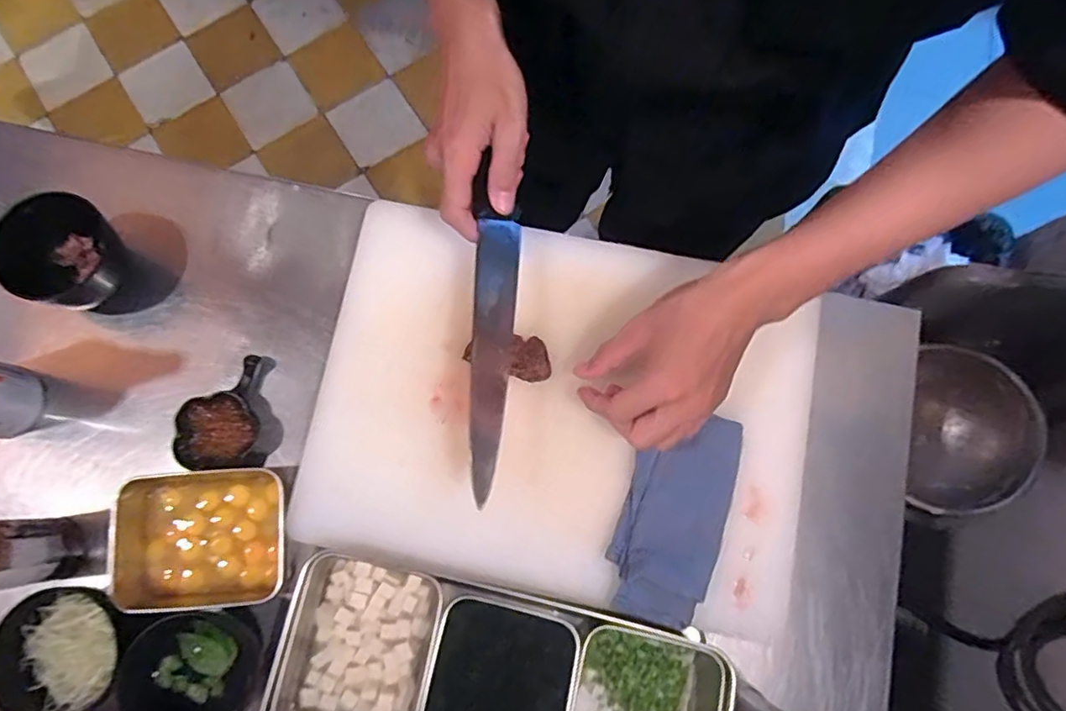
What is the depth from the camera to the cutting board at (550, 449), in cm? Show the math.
Edge pixels: (326, 366), (805, 470)
Actual size across the line of sight ≈ 41.6 cm
Size in the image = √((805 − 326)² + (470 − 366)²) = 490 px
Focal length ≈ 580 px
Distance = focal length × actual size / size in the image = 580 × 41.6 / 490 = 49.2 cm
